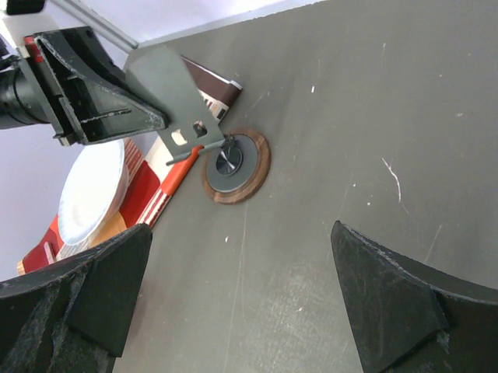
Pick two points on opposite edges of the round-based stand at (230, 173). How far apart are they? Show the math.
Physical span ≈ 9.5 cm
Edge pixels: (209, 196), (265, 139)
Span in pixels = √((265 − 209)² + (196 − 139)²) = 80 px
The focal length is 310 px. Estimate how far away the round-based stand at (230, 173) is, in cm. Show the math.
Depth = focal length × physical span / span in pixels = 310 × 9.5 / 80 = 36.8 cm
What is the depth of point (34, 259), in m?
0.634
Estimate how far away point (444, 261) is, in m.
0.204
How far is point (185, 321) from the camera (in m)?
0.336
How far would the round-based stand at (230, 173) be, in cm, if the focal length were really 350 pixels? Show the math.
Depth = focal length × physical span / span in pixels = 350 × 9.5 / 80 = 41.6 cm
